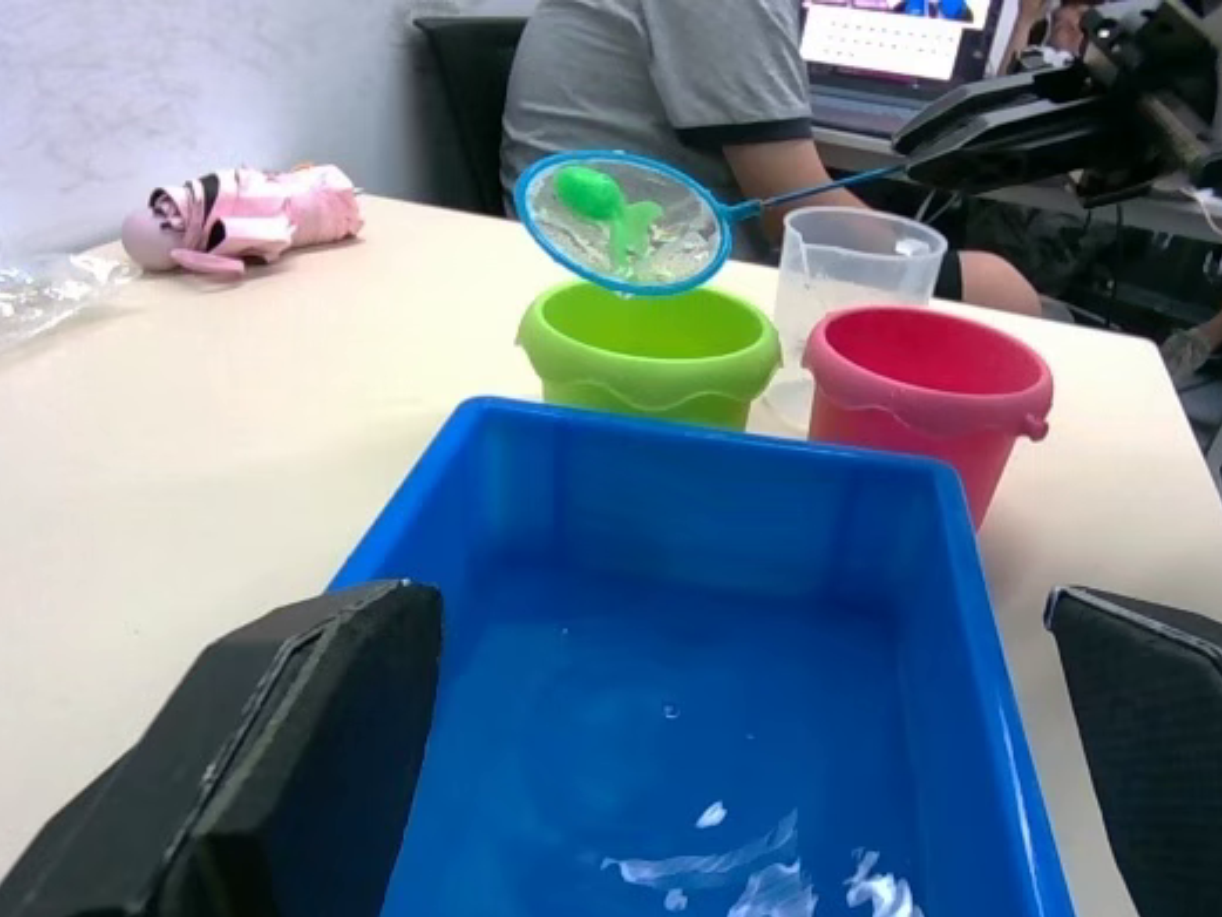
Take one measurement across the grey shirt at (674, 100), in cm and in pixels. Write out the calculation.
True size ≈ 31.9 cm
Edge pixels: (507, 100), (808, 100)
Size in pixels = 808 - 507 = 301 px
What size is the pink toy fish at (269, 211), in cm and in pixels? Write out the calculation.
True size ≈ 16.7 cm
Edge pixels: (124, 248), (352, 191)
Size in pixels = sqrt((352 - 124)^2 + (248 - 191)^2) = 235 px
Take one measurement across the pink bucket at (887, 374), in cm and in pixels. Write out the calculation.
True size ≈ 9.6 cm
Edge pixels: (812, 334), (1015, 442)
Size in pixels = sqrt((1015 - 812)^2 + (442 - 334)^2) = 230 px
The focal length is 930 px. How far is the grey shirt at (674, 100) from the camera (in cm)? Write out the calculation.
Distance = focal length * true size / size in pixels = 930 * 31.9 / 301 = 98.6 cm
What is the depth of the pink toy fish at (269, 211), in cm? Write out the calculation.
Distance = focal length * true size / size in pixels = 930 * 16.7 / 235 = 66.1 cm
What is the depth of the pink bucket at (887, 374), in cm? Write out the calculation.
Distance = focal length * true size / size in pixels = 930 * 9.6 / 230 = 38.8 cm
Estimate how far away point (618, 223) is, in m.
0.38
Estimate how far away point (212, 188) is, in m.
0.64
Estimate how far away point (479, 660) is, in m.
0.33
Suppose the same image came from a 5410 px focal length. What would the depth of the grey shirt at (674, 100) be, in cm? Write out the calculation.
Distance = focal length * true size / size in pixels = 5410 * 31.9 / 301 = 573.4 cm
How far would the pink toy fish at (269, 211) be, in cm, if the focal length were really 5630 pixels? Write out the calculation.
Distance = focal length * true size / size in pixels = 5630 * 16.7 / 235 = 400.1 cm
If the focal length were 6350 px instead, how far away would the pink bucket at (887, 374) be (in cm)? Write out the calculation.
Distance = focal length * true size / size in pixels = 6350 * 9.6 / 230 = 265.0 cm
